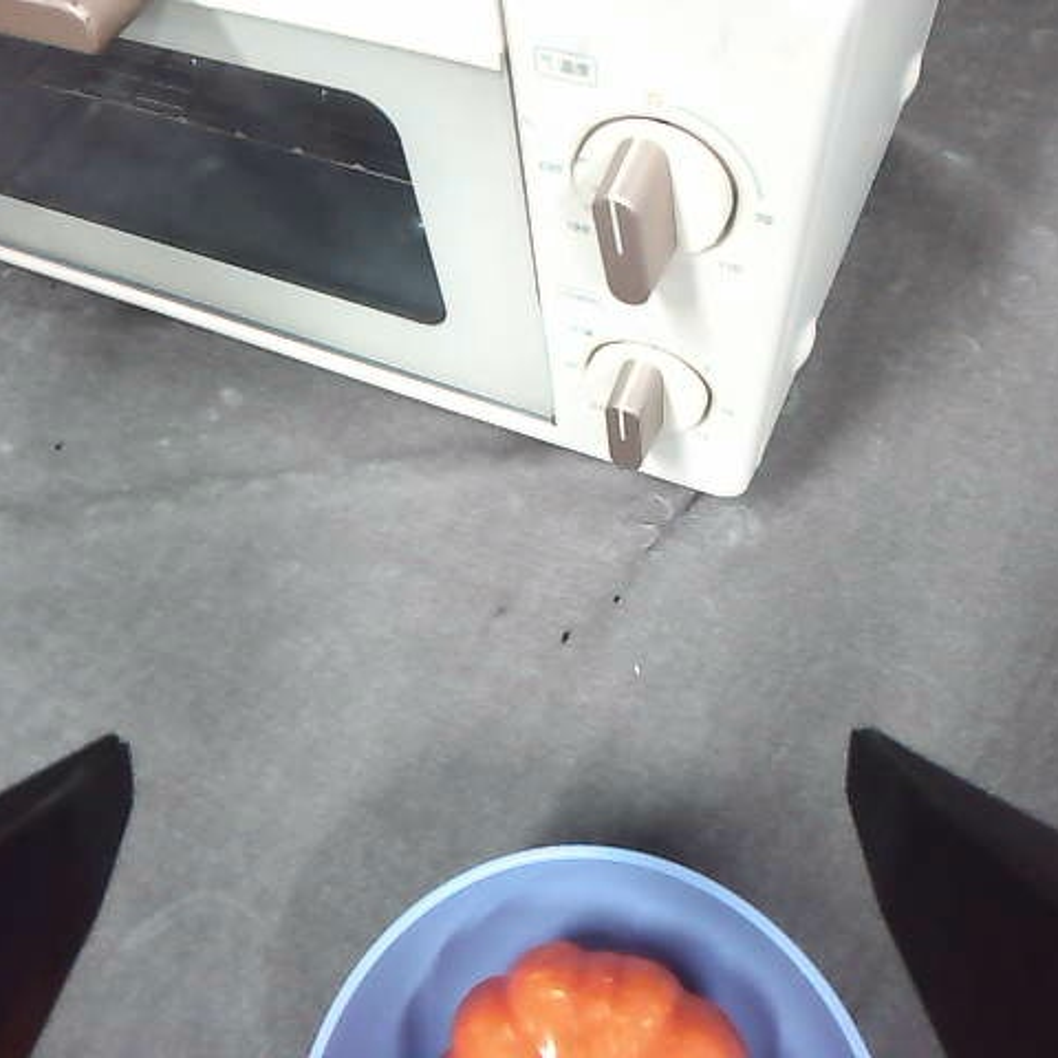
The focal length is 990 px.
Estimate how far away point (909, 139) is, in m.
0.408
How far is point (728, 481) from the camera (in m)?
0.309
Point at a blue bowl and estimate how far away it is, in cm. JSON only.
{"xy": [600, 898], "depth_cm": 26.7}
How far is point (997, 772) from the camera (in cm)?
29.6
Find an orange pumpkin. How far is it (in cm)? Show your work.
Position in the image: (571, 1001)
Edge pixels: (466, 999), (704, 999)
Size in pixels = 704 - 466 = 238 px
Real size ~ 5.7 cm
Distance from the camera = focal length * real size / size in pixels = 990 * 5.7 / 238 = 23.7 cm
